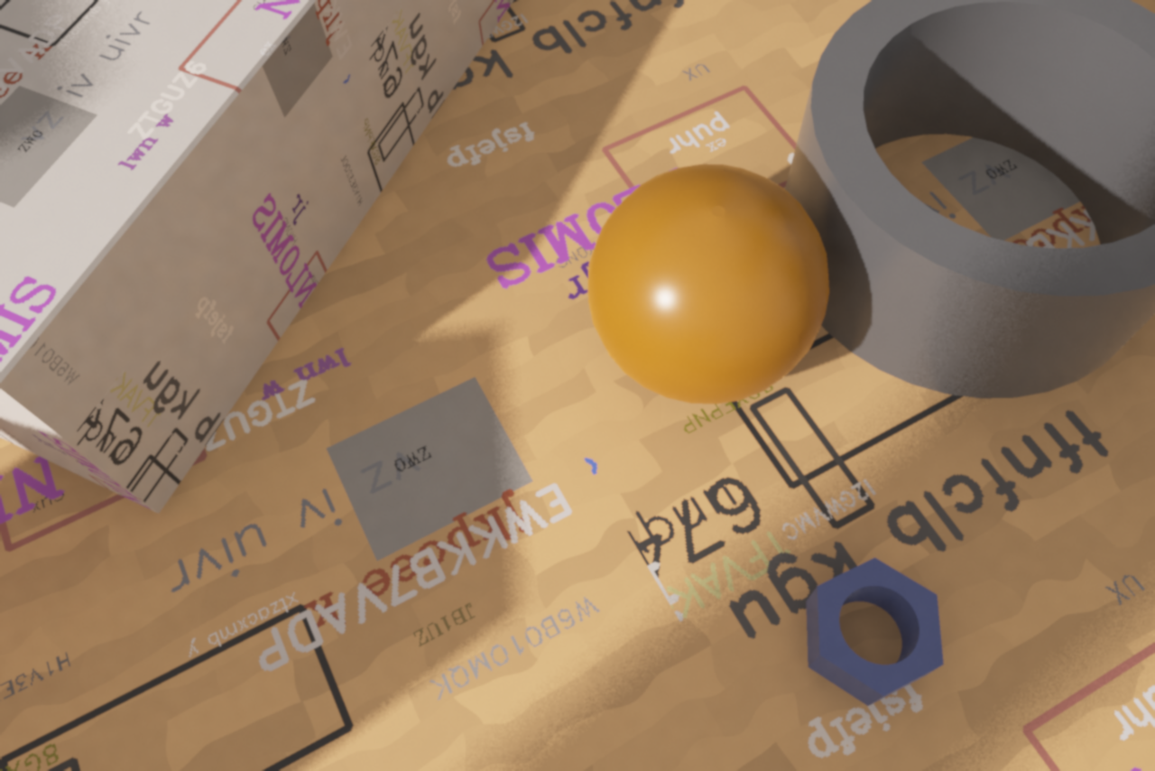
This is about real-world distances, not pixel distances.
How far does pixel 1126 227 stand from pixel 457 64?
0.640 ft

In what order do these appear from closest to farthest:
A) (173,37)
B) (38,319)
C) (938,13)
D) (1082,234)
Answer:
(38,319)
(173,37)
(938,13)
(1082,234)

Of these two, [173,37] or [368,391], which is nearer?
[173,37]

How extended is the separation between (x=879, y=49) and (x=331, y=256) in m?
0.154

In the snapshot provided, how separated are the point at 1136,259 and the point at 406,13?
0.188m

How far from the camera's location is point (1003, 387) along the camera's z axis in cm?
23.4

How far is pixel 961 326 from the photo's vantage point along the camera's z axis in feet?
0.702

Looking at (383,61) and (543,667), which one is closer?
(543,667)

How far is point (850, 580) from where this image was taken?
205 millimetres

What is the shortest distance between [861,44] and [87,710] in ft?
0.788

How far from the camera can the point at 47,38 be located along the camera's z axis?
0.210 meters

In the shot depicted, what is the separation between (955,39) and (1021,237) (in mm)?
57

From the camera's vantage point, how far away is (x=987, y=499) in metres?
0.227

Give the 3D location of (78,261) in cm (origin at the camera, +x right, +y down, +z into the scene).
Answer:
(-9.7, -2.4, 18.2)

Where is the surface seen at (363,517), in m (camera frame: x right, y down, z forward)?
(-0.053, 0.032, 0.230)

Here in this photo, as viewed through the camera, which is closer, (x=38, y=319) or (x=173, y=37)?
(x=38, y=319)

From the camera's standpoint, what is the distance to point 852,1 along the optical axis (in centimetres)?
30.6

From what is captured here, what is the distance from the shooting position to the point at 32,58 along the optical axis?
207mm

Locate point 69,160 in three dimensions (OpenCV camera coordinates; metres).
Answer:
(-0.105, -0.047, 0.193)

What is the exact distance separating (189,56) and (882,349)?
0.177 m

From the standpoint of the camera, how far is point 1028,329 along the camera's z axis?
20.9 cm

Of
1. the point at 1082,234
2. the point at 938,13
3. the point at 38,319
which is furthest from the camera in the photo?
the point at 1082,234

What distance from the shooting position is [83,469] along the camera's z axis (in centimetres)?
22.1
